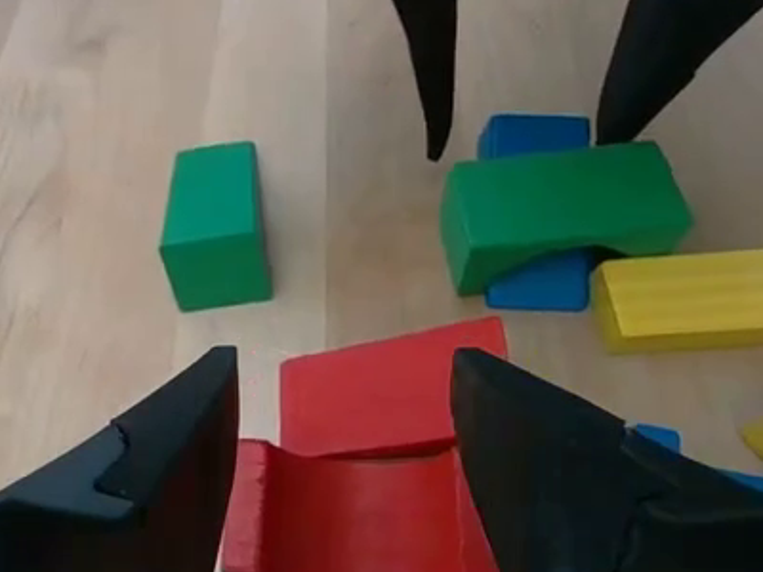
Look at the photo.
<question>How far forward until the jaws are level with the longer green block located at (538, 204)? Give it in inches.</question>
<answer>3 inches.</answer>
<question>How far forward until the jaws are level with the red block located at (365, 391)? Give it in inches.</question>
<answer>2 inches.</answer>
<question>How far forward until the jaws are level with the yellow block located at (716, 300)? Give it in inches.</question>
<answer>2 inches.</answer>
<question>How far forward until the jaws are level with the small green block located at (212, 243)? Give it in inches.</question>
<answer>3 inches.</answer>
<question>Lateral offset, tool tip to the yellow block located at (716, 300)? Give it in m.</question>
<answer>Best guess: 0.11 meters to the right.</answer>
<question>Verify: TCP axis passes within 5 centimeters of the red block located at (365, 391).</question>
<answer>yep</answer>
